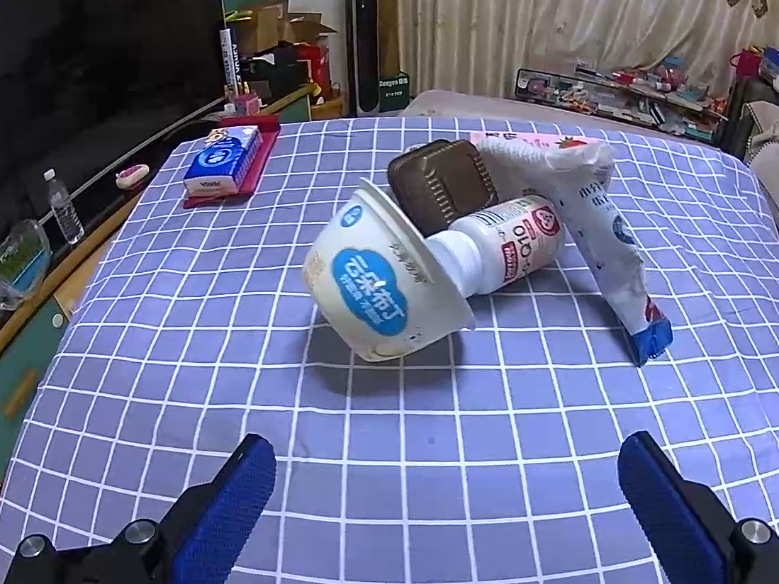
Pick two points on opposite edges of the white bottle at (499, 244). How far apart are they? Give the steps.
Real span ≈ 4.4 cm
Edge pixels: (483, 210), (516, 278)
Span in the image = sqrt((516 - 483)^2 + (278 - 210)^2) = 76 px
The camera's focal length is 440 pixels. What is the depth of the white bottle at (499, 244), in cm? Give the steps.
Depth = focal length * real span / span in the image = 440 * 4.4 / 76 = 25.5 cm
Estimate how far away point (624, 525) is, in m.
0.169
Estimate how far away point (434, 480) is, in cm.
18.6
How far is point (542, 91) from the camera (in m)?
2.244
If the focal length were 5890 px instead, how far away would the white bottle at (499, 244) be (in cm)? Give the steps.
Depth = focal length * real span / span in the image = 5890 * 4.4 / 76 = 341.0 cm
